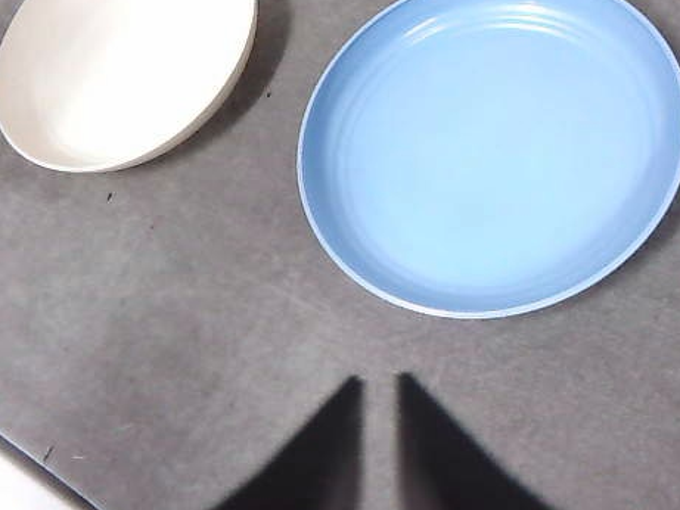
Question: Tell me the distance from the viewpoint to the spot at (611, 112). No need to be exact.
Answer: around 0.33 metres

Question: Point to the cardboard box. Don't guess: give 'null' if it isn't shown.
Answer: null

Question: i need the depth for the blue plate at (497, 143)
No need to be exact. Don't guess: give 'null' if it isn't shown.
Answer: around 0.35 metres

